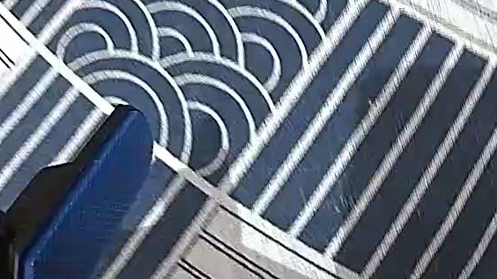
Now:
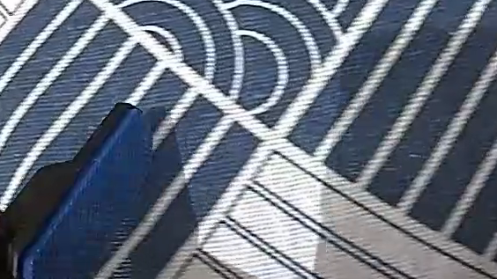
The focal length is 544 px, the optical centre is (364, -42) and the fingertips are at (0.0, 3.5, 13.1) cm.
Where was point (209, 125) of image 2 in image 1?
[165, 183]
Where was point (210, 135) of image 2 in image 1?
[166, 192]
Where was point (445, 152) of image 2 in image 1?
[365, 207]
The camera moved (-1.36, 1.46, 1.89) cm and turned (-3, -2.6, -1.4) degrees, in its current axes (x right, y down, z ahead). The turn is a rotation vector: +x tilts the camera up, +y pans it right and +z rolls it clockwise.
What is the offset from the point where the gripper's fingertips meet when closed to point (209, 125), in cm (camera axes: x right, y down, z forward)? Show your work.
Same point in image 1: (165, 183)
Lens distortion: too large to triangulate
Depth by eye ≈ 11.6 cm
Right of the camera ≈ -3.5 cm
Down from the camera ≈ 3.8 cm
Offset = (right, down, depth) - fingertips = (-3.5, 3.8, 11.6) - (0.0, 3.5, 13.1) = (-3.5, 0.3, -1.5) cm
Between the fingers? maybe
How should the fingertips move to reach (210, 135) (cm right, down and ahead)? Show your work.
Same point in image 1: (166, 192)
Lens distortion: too large to triangulate
Depth by eye ≈ 11.5 cm
Right of the camera ≈ -3.5 cm
Down from the camera ≈ 4.0 cm
Offset = (right, down, depth) - fingertips = (-3.5, 4.0, 11.5) - (0.0, 3.5, 13.1) = (-3.5, 0.5, -1.6) cm
Between the fingers? maybe
